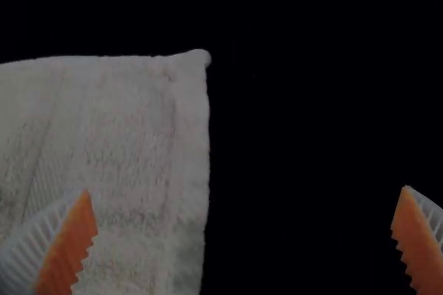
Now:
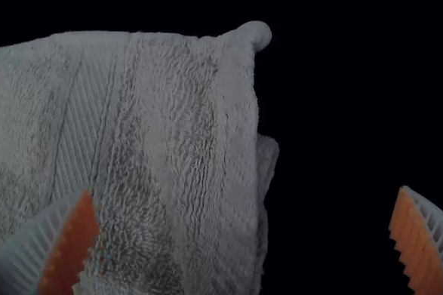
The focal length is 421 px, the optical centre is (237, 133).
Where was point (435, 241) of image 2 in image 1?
on the gripper
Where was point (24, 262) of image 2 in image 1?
on the gripper
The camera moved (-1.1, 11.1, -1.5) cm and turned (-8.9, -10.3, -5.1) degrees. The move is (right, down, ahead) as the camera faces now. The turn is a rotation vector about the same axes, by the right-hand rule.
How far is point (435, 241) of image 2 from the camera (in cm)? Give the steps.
Match in image 1: it moves with the camera, so can't triangulate
Depth ≈ 9.7 cm
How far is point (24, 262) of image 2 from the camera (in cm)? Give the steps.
Match in image 1: it moves with the camera, so can't triangulate
Depth ≈ 8.9 cm
